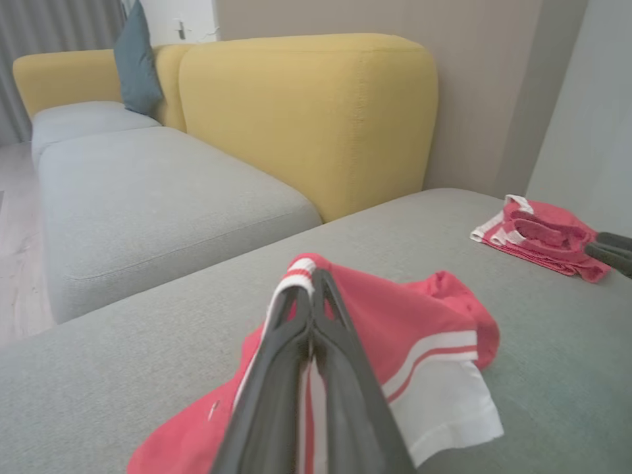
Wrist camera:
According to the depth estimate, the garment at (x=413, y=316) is sixteen centimetres from the camera.
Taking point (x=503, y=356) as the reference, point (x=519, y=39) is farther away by thirty-four centimetres.
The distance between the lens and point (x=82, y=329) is thirty-seven centimetres.
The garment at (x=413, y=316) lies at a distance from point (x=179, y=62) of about one hundred sixty-seven centimetres.
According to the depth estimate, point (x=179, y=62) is one hundred forty-five centimetres from the camera.
